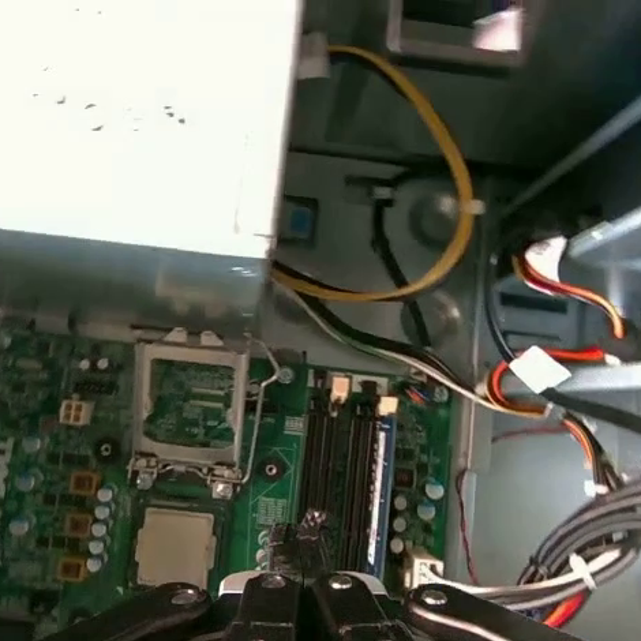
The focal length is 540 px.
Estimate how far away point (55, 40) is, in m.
0.117
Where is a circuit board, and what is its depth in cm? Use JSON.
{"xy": [21, 450], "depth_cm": 24.3}
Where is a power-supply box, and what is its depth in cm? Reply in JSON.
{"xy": [59, 124], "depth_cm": 11.5}
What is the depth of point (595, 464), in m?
0.211
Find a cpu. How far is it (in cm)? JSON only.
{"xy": [173, 546], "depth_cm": 23.3}
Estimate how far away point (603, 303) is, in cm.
18.5
